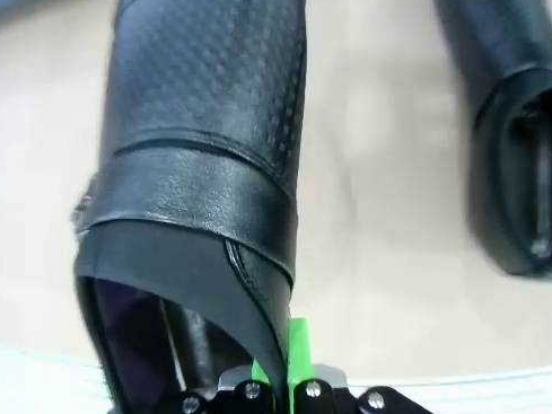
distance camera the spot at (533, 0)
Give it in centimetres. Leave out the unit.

19.2

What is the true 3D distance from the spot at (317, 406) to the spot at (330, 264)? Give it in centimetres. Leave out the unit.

22.0

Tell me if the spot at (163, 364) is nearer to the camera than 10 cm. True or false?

false

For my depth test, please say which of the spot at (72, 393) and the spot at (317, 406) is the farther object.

spot at (72, 393)

